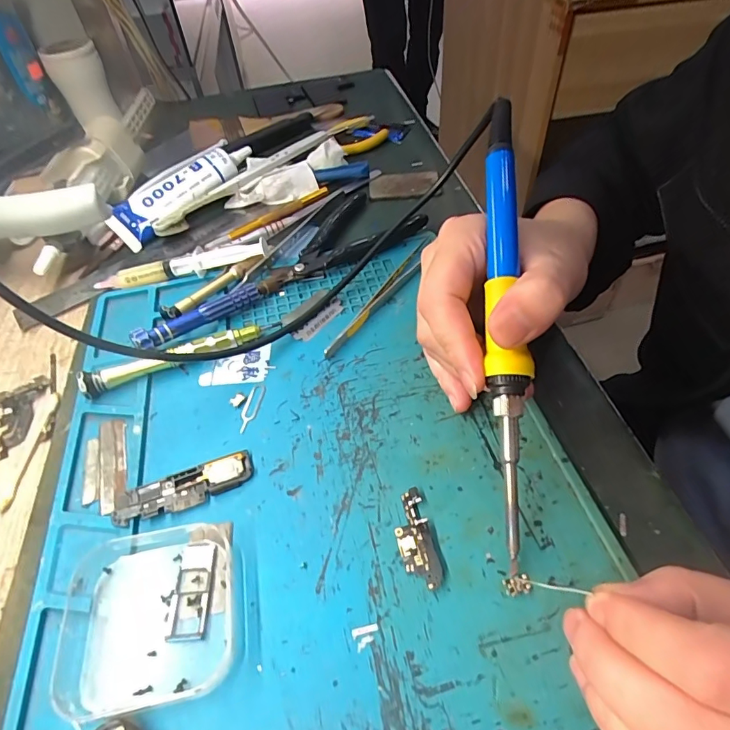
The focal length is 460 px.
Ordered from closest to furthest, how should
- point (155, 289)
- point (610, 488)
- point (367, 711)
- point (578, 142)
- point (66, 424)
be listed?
point (367, 711) → point (610, 488) → point (66, 424) → point (155, 289) → point (578, 142)

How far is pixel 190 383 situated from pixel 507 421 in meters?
0.18

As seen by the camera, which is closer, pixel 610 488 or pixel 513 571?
pixel 513 571

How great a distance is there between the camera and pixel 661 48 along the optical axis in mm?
726

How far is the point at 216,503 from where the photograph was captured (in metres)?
0.22

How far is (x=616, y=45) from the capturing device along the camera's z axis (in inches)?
27.80

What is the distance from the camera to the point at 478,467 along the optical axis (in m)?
0.23

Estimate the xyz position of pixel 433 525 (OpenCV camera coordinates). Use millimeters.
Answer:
(31, 72, 207)

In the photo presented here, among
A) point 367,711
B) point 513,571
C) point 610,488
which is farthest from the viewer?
point 610,488

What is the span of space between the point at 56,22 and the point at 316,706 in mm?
730

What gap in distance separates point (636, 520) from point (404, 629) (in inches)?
4.50

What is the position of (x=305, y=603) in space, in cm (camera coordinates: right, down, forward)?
(-2.5, 10.0, 19.1)

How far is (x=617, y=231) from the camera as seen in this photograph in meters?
0.34

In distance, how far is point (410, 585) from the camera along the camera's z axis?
0.634ft

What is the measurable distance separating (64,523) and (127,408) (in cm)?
6.6

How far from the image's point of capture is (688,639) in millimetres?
127

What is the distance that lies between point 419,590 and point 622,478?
111 millimetres

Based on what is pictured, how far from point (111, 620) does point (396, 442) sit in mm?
145

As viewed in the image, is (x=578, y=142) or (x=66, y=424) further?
(x=578, y=142)

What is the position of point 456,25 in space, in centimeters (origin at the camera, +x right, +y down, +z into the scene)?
(21.2, -79.0, 106.7)

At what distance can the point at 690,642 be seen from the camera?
126mm

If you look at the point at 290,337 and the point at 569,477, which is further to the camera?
the point at 290,337

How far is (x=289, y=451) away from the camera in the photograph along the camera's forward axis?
0.24 m
